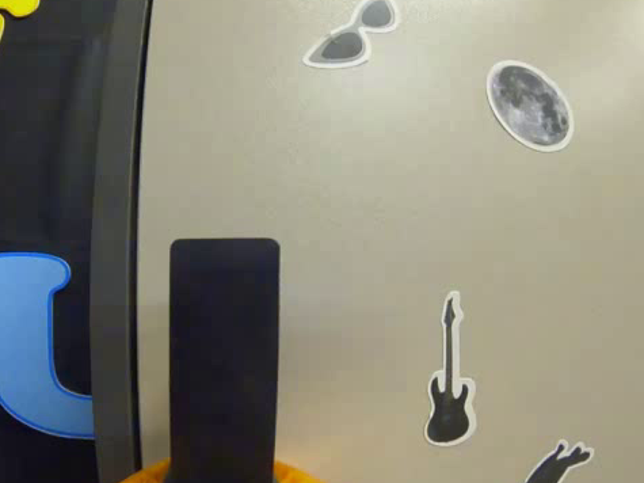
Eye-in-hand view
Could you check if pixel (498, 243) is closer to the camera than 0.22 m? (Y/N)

Y

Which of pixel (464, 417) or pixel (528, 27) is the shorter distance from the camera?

pixel (464, 417)

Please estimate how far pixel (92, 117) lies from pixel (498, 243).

about 0.611 m

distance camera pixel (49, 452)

about 0.473 m

